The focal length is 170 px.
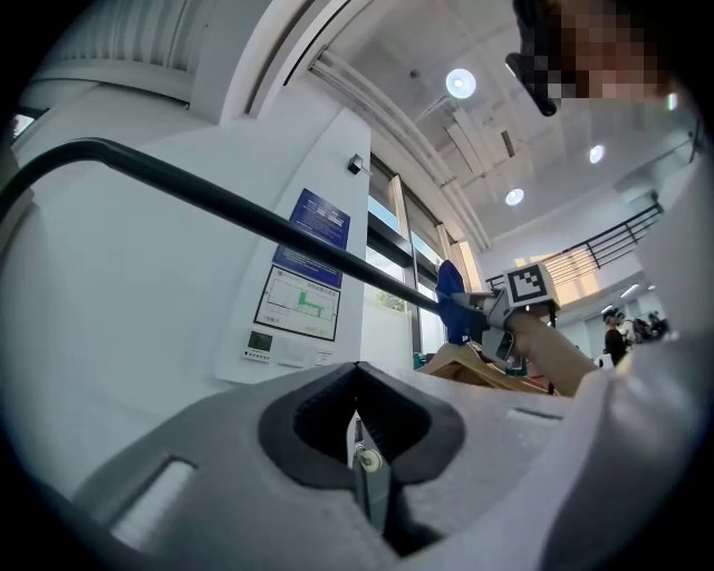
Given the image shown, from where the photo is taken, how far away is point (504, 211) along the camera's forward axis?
13.254 ft

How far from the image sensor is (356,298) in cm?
75.8

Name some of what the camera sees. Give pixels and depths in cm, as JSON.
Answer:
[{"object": "pole", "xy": [222, 205], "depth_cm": 11.3}, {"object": "cloth", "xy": [451, 298], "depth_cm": 31.0}]

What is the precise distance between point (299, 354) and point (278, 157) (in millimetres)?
953

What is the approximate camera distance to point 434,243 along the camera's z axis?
336.5 cm

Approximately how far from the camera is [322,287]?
65.7 cm

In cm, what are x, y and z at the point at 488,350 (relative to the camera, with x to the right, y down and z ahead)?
(20.6, 10.7, 21.5)

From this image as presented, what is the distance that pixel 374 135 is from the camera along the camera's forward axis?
2.270 metres

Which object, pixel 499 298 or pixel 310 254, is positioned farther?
pixel 499 298

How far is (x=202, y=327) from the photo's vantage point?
0.368 m

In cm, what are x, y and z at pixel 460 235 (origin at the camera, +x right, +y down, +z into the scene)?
(287.3, -130.4, 416.0)

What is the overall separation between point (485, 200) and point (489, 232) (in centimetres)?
108.0

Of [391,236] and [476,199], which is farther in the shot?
[476,199]

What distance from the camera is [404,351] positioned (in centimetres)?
137.5

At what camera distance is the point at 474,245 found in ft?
14.906

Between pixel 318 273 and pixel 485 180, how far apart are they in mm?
5305

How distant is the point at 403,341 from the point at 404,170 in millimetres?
3040

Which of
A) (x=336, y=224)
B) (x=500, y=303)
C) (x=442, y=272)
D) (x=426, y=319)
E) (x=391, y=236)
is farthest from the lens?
(x=426, y=319)
